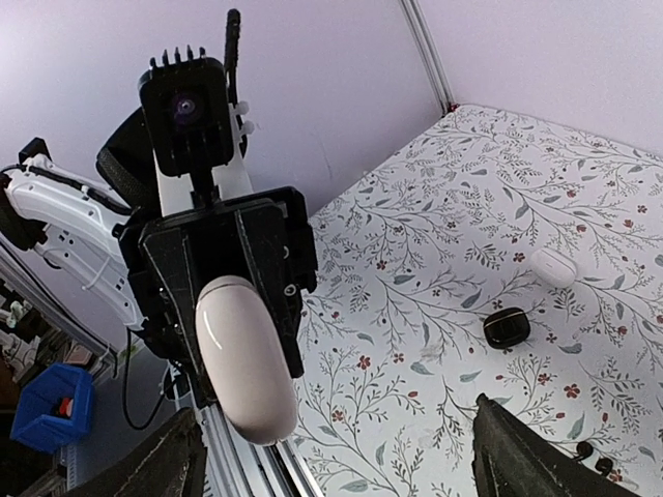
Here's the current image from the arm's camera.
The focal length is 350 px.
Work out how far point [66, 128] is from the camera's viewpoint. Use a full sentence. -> Relative to the camera, point [66, 128] sits at a depth of 488 millimetres.
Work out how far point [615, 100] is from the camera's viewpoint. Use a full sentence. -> Relative to the camera, point [615, 100] sits at a depth of 427 millimetres.
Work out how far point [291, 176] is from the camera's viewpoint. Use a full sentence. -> Relative to the camera, point [291, 176] sits at a depth of 745 millimetres.
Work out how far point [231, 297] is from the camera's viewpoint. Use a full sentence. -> Relative to the camera, point [231, 297] sits at a depth of 94 millimetres.
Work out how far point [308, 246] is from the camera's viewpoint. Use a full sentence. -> Relative to the camera, point [308, 246] sits at a depth of 188 millimetres.
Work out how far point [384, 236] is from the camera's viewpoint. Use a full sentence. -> Relative to the camera, point [384, 236] sits at a depth of 583 millimetres.
